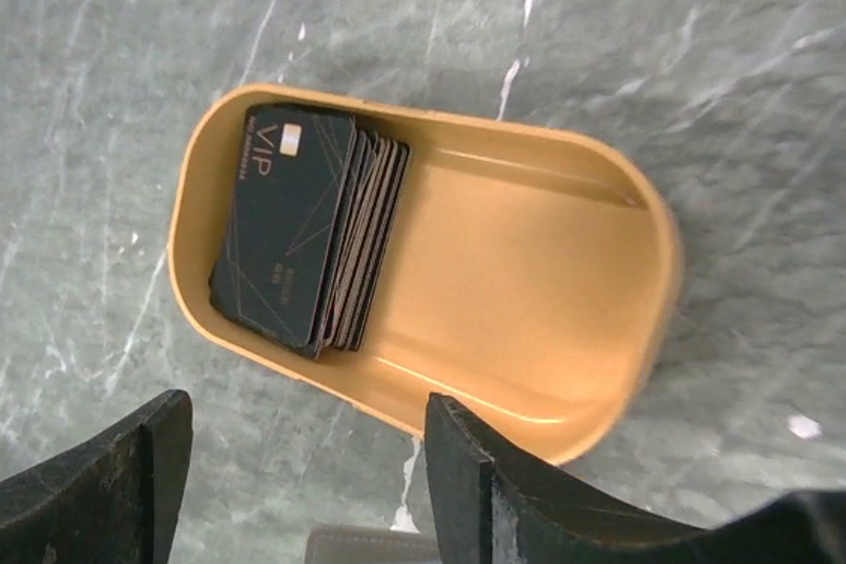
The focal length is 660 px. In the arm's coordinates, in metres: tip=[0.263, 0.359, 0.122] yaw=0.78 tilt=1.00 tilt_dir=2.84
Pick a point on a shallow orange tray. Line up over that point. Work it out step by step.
Shallow orange tray: pixel (530, 268)
Where the gripper would land: (496, 371)
Error right in the image ≈ 0.013 m
Error up in the image ≈ 0.037 m
Image right, in the arm's axes = (cos(yaw), sin(yaw)) = (cos(0.78), sin(0.78)) = (0.711, 0.703)
Image up, in the arm's axes = (-sin(yaw), cos(yaw)) = (-0.703, 0.711)
Move = error right · image right + error up · image up = 0.013 · (0.711, 0.703) + 0.037 · (-0.703, 0.711) = (-0.017, 0.035) m
Target = tip + move = (0.263, 0.359) + (-0.017, 0.035) = (0.246, 0.394) m
Distance to move = √((-0.017)² + 0.035²) = 0.039 m
Already lined up (within 0.02 m)? 0.039 ≥ 0.02, so no
